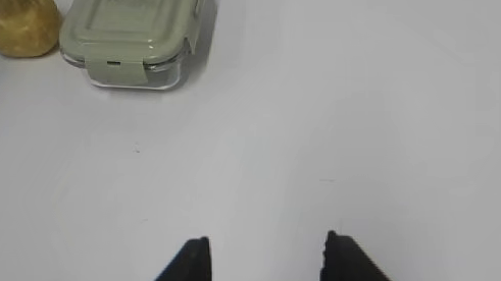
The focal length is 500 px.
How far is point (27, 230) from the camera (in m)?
0.365
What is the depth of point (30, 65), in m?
0.456
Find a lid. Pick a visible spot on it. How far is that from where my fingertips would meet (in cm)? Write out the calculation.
Where the fingertips would meet: pixel (267, 271), depth ≈ 12.1 cm
Lid: pixel (133, 16), depth ≈ 40.4 cm
Forward = object depth − fingertip depth = 40.4 − 12.1 = 28.3 cm
Right of the fingertips ≈ -11.1 cm
Down from the fingertips ≈ -14.6 cm
Distance = √(forward² + right² + down²) = √(28.3² + (-11.1)² + (-14.6)²) = 33.7 cm
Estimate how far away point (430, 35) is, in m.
0.471
